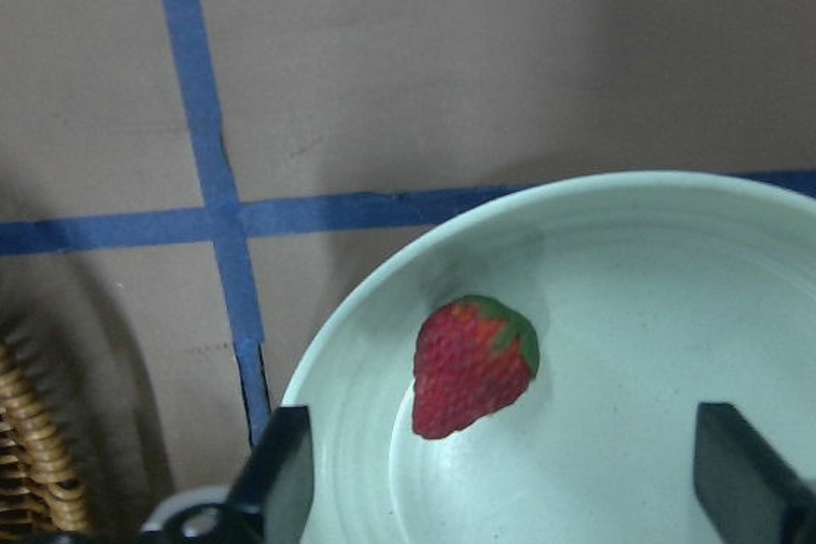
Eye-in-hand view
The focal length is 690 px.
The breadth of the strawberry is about 0.033 m.
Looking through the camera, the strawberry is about 0.178 m away.
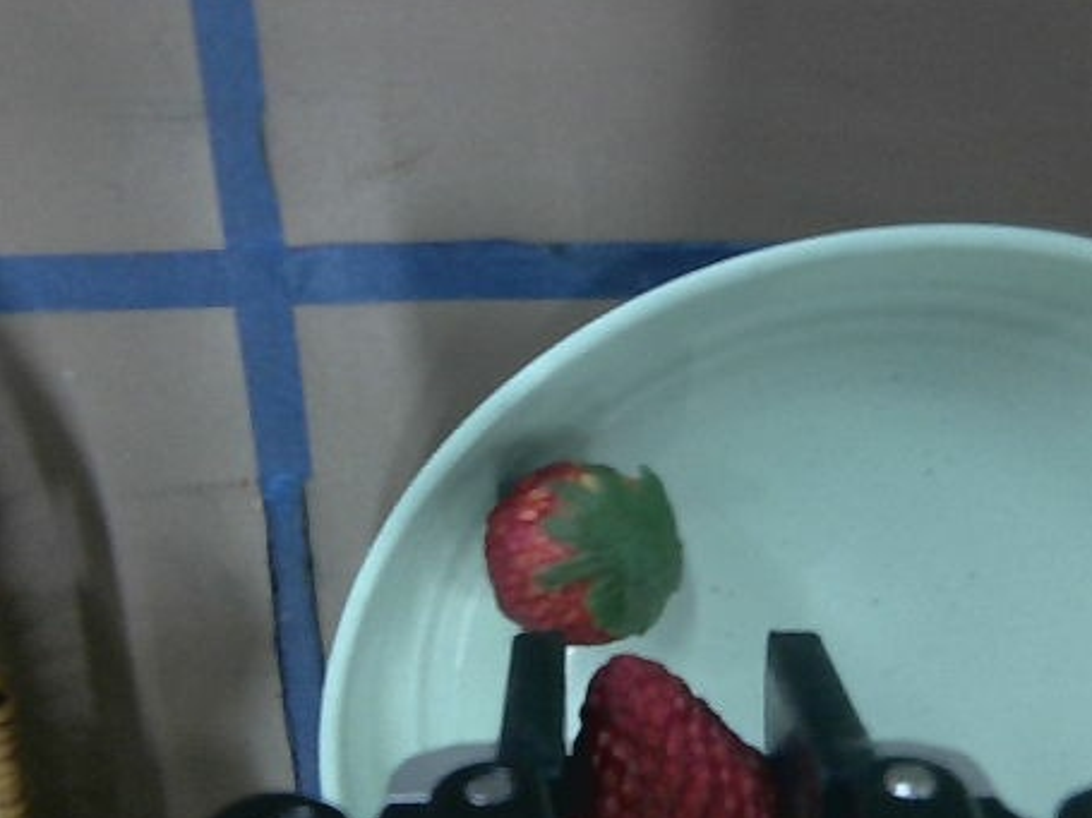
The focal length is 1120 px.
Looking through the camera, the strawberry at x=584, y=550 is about 0.171 m away.
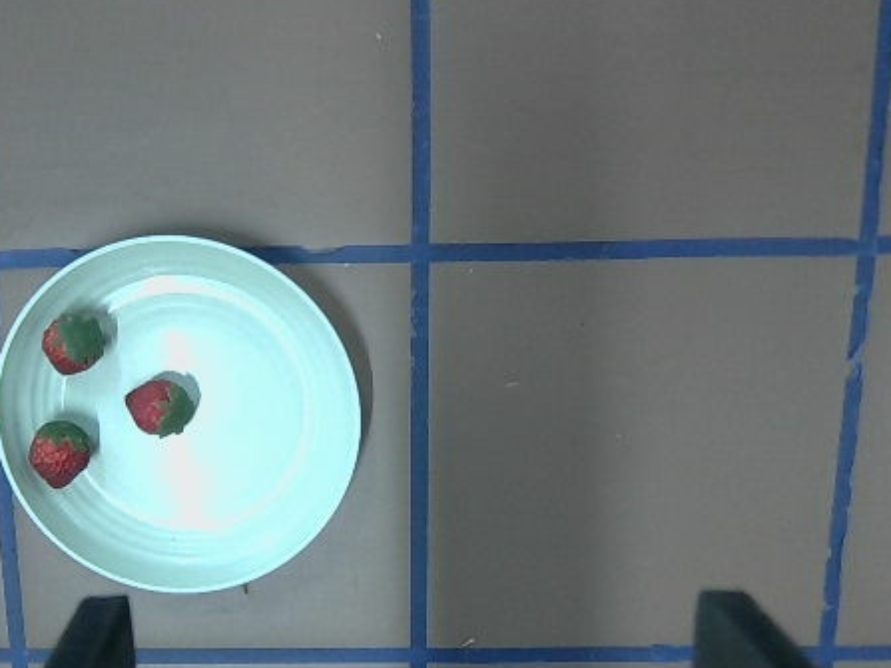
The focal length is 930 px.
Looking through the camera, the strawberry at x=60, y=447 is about 0.491 m away.
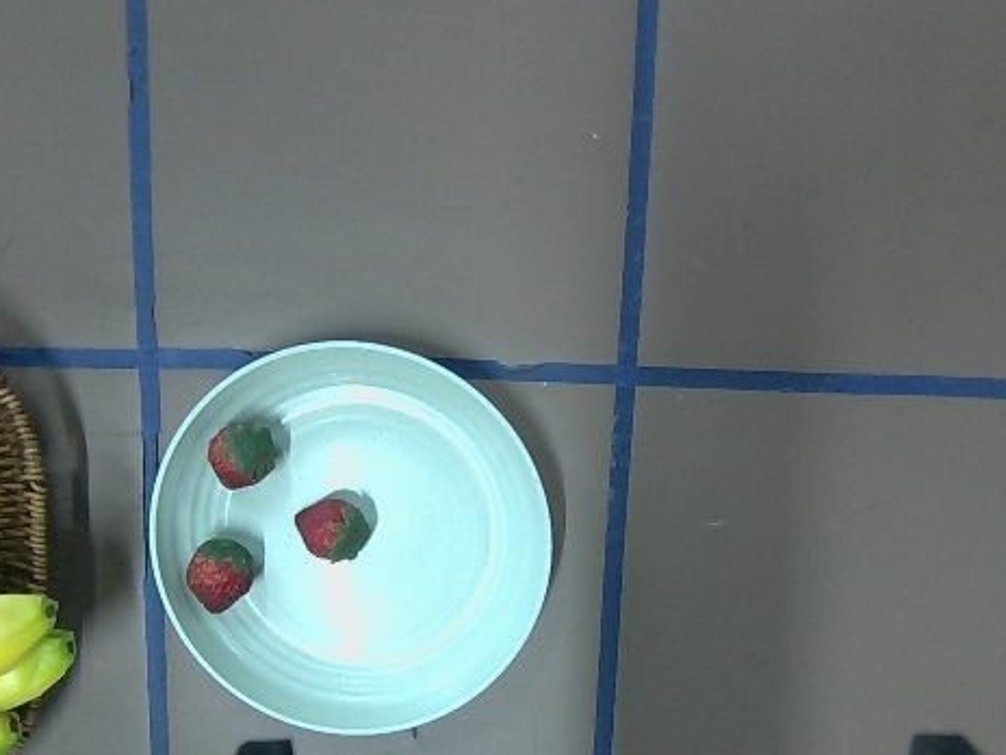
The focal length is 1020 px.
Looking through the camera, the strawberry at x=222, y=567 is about 0.487 m away.
